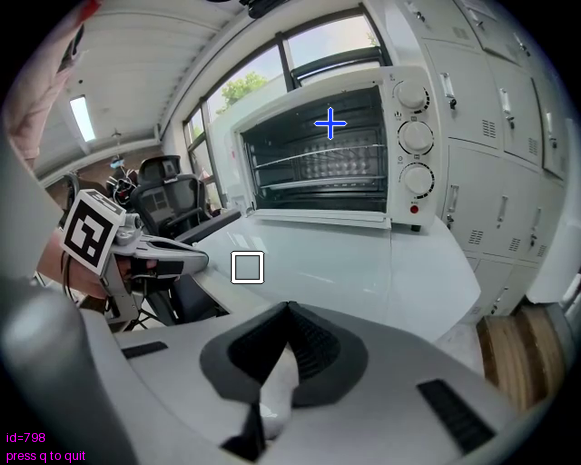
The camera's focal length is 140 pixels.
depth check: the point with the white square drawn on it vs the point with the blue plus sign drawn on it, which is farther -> point with the blue plus sign drawn on it
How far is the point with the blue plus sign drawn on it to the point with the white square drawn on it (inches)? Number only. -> 14.8
